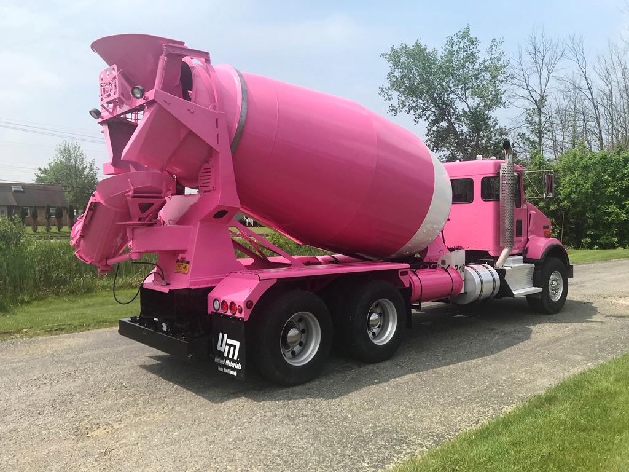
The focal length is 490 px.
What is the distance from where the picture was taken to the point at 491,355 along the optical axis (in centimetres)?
646

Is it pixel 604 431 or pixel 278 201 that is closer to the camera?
pixel 604 431

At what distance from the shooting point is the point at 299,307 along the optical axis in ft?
17.1

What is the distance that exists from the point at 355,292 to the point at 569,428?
8.94ft

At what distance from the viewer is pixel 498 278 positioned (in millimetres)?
8391

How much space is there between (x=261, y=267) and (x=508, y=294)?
15.0 ft

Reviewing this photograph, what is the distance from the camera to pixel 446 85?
32625 mm

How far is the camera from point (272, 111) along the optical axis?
5.45 meters

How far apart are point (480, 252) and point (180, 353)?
20.4 feet

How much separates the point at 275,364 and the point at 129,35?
144 inches

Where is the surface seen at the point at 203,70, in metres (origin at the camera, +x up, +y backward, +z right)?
(1.75, -5.18, -1.18)

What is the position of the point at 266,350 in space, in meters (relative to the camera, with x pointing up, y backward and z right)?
(-1.15, -4.94, -0.48)

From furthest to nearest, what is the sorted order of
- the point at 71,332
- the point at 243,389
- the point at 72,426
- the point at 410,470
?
1. the point at 71,332
2. the point at 243,389
3. the point at 72,426
4. the point at 410,470

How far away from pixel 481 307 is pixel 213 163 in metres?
7.07

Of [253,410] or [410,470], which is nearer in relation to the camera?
[410,470]

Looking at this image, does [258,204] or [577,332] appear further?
[577,332]

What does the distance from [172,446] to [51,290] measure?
27.4ft

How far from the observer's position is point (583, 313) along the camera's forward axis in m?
9.32

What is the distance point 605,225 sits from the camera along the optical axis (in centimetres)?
2706

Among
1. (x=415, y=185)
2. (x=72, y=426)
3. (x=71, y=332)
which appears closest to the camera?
(x=72, y=426)

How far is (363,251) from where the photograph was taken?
282 inches

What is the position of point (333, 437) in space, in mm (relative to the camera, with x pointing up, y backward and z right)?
(-1654, -4023, 154)

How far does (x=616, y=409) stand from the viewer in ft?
13.8
